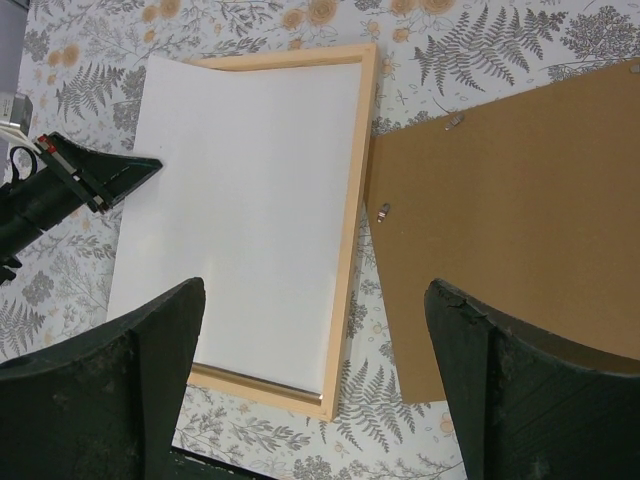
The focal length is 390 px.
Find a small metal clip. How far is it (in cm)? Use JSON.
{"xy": [385, 209], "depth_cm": 45.2}
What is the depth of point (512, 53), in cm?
42.1
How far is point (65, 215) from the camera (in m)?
0.455
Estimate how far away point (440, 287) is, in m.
0.133
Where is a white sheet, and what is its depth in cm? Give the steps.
Pixel: (241, 212)
Edge pixels: (213, 365), (249, 72)
Size in pixels = √((249 − 213)² + (365 − 72)²) = 295 px
Real size ≈ 39.8 cm
Depth = focal length × real size / size in pixels = 390 × 39.8 / 295 = 52.6 cm
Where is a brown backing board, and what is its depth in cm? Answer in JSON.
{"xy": [514, 202], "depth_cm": 40.5}
